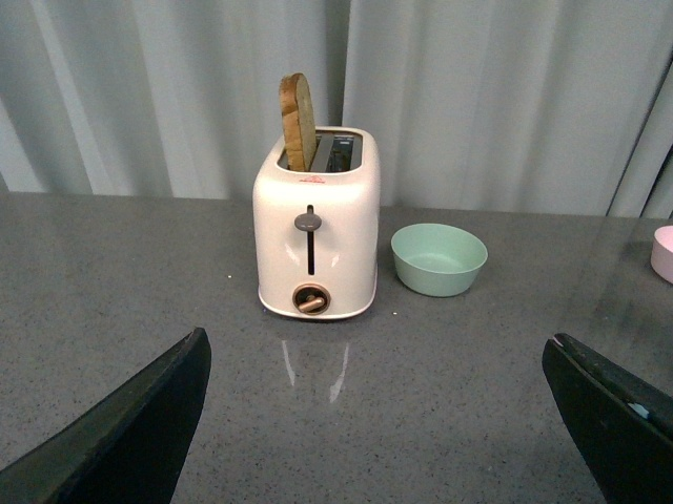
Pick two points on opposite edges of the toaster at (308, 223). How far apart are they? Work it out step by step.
Actual size ≈ 12.1 cm
Edges: (255, 223), (378, 223)
Size in the image = 378 − 255 = 123 px
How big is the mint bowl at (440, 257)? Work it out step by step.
Actual size ≈ 11.3 cm
Edges: (394, 260), (485, 260)
Size in the image = 485 − 394 = 91 px
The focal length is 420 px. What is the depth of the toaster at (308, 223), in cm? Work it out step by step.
Distance = focal length × actual size ÷ size in the image = 420 × 12.1 ÷ 123 = 41.3 cm
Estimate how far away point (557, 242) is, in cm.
64.9
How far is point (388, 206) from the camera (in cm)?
75.1
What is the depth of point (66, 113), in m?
0.68
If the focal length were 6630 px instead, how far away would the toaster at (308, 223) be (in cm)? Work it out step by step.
Distance = focal length × actual size ÷ size in the image = 6630 × 12.1 ÷ 123 = 652.2 cm
